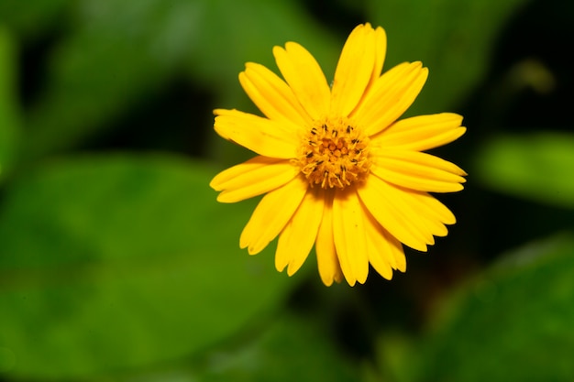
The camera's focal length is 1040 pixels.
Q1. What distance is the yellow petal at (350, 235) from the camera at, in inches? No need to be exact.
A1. 4 in

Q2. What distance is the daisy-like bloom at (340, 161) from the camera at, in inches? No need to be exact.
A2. 4 in

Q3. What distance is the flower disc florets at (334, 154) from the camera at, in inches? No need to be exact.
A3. 4 in

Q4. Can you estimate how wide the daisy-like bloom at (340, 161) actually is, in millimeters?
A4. 27 mm

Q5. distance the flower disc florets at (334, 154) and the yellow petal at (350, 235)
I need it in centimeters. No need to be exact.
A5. 1 cm

